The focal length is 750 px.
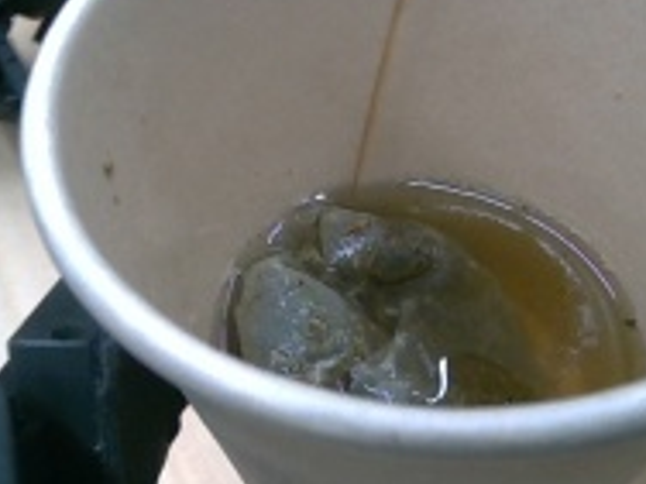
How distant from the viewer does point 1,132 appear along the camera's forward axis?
40.4 centimetres

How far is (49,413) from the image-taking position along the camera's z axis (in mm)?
73

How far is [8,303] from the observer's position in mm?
322

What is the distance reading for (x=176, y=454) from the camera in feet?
0.89

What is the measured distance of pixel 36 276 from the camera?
1.087ft

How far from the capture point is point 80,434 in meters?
0.07

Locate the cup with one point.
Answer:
(448, 42)

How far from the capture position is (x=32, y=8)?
14.71 inches
